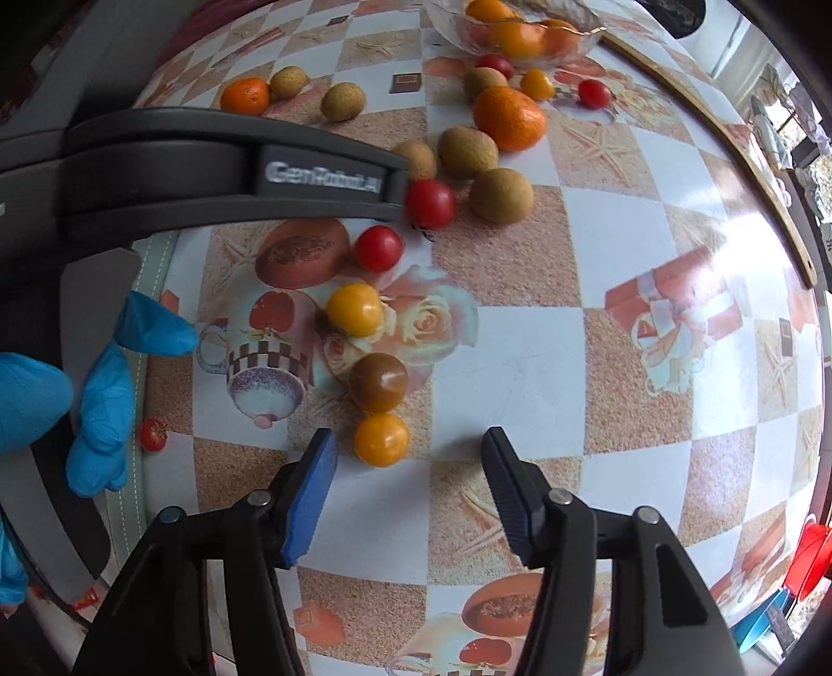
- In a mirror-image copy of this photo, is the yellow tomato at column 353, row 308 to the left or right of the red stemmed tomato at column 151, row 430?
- left
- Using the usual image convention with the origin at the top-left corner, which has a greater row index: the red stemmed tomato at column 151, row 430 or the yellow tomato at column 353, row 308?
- the red stemmed tomato
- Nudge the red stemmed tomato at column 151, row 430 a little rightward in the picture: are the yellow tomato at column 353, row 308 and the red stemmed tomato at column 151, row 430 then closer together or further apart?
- closer together
